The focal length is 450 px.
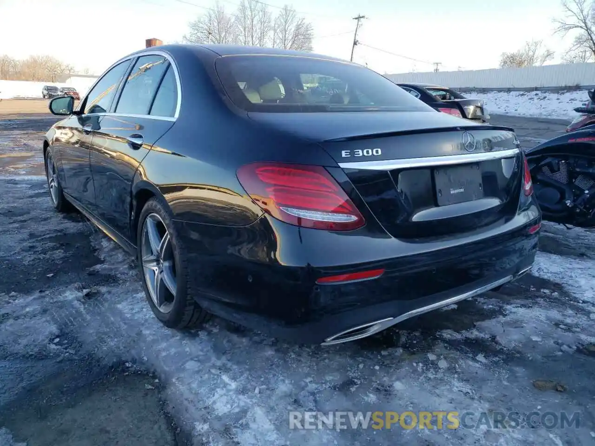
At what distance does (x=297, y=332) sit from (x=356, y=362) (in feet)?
1.96

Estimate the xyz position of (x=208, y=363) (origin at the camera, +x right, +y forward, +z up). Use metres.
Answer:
(-0.45, 2.31, -0.71)

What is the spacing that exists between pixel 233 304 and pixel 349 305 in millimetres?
561

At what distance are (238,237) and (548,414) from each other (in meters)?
1.53

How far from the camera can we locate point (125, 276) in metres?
3.44

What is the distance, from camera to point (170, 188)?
2.33 meters

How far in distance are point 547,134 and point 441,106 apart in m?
7.98

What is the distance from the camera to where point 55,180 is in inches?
200

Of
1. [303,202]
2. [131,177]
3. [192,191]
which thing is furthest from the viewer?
[131,177]

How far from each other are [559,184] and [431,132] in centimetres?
272

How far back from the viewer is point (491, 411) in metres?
1.97

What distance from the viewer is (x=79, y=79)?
72688 mm

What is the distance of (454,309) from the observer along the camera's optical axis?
2.89m

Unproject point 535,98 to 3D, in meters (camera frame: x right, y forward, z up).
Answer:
(15.51, 29.61, 8.11)

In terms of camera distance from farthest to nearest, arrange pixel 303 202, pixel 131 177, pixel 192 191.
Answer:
pixel 131 177 > pixel 192 191 > pixel 303 202

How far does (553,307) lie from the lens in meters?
2.94

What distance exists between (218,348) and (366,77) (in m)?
2.03

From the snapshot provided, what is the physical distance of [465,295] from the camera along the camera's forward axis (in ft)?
7.06

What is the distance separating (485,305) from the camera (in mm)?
2965

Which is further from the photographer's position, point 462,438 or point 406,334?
point 406,334

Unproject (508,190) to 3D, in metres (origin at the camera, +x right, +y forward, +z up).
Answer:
(1.08, 2.33, 0.17)

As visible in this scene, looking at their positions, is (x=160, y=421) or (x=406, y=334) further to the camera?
(x=406, y=334)

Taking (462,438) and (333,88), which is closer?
(462,438)
